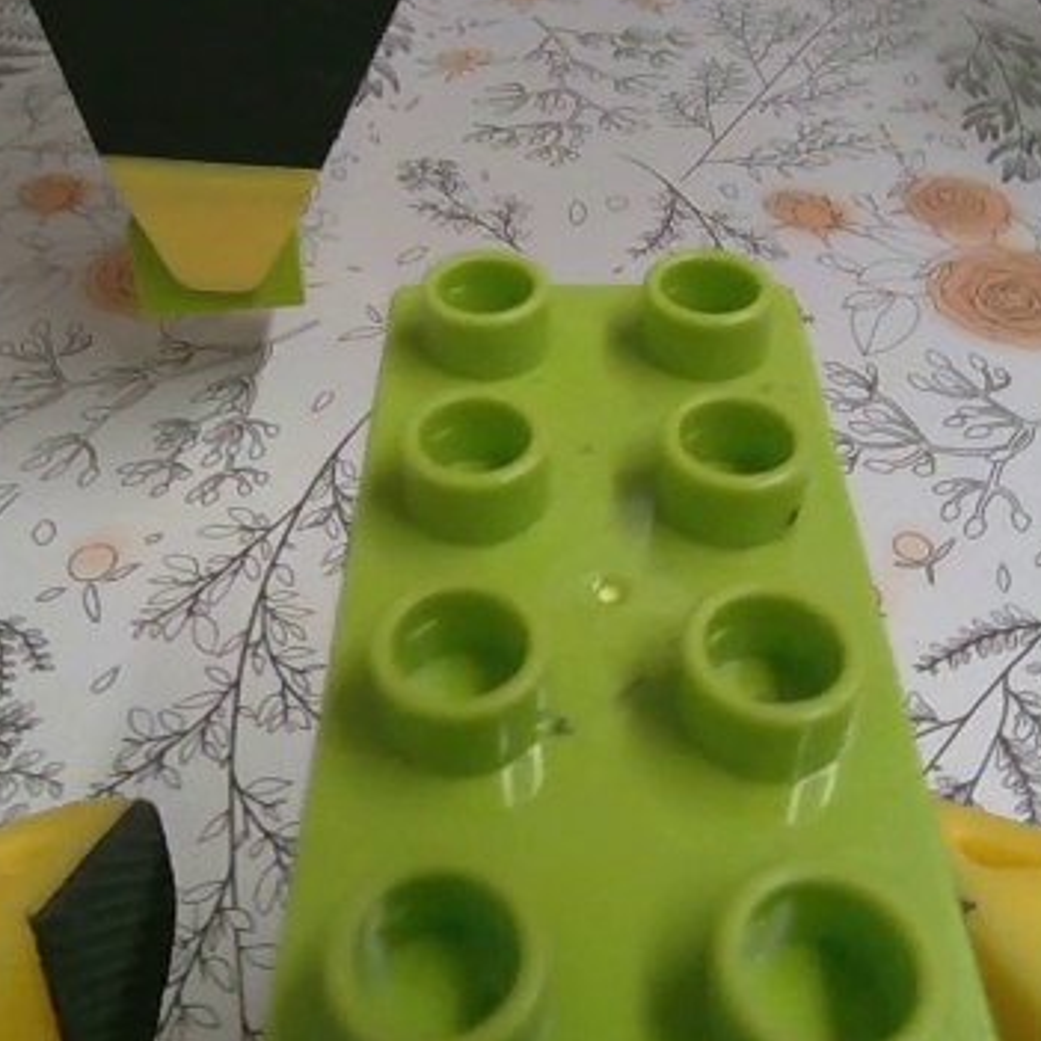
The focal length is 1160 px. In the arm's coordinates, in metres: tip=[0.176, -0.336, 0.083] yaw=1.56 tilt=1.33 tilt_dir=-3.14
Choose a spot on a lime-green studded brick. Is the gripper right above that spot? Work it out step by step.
Lime-green studded brick: at (627, 885)
Spot straight below the gripper: (498, 851)
Offset right in the picture ≈ 0.008 m
Offset up in the picture ≈ -0.020 m
Picture right, in the arm's axes = (cos(yaw), sin(yaw)) = (cos(1.56), sin(1.56)) = (0.011, 1.000)
Picture up, in the arm's axes = (-sin(yaw), cos(yaw)) = (-1.000, 0.011)
Move = offset right × picture right + offset up × picture up = 0.008 × (0.011, 1.000) + (-0.020) × (-1.000, 0.011) = (0.020, 0.008) m
Target = tip + move = (0.176, -0.336) + (0.020, 0.008) = (0.196, -0.328) m
Length of the move = √(0.020² + 0.008²) = 0.022 m
Lined up (within 0.02 m)? 0.022 ≥ 0.02, so no
